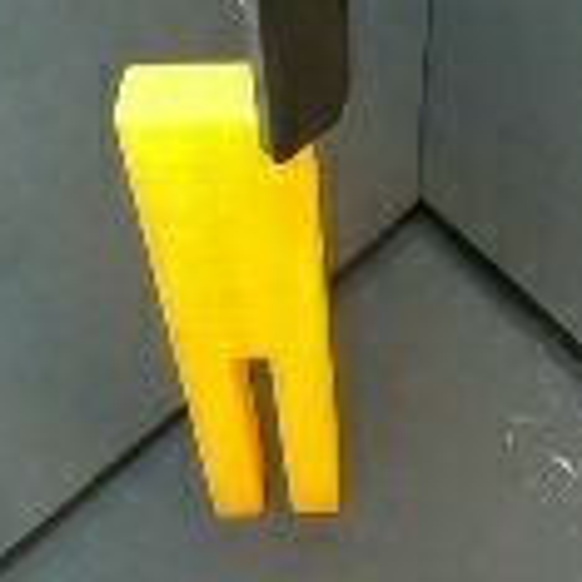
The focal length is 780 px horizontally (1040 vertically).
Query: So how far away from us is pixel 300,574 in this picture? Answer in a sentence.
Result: The distance from the camera to pixel 300,574 comes out to 313 millimetres.
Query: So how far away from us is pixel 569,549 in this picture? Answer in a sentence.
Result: The distance from the camera to pixel 569,549 comes out to 303 millimetres.
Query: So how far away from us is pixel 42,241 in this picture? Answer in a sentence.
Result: The distance from the camera to pixel 42,241 comes out to 338 millimetres.
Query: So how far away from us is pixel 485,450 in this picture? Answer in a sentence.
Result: The distance from the camera to pixel 485,450 comes out to 335 millimetres.
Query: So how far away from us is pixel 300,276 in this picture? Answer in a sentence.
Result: The distance from the camera to pixel 300,276 comes out to 254 millimetres.
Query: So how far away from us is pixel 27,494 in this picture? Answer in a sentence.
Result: The distance from the camera to pixel 27,494 comes out to 328 millimetres.
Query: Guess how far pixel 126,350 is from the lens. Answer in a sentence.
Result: Relative to the camera, pixel 126,350 sits at a depth of 348 millimetres.
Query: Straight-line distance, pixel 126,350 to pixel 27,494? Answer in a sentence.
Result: The distance of pixel 126,350 from pixel 27,494 is about 60 millimetres.
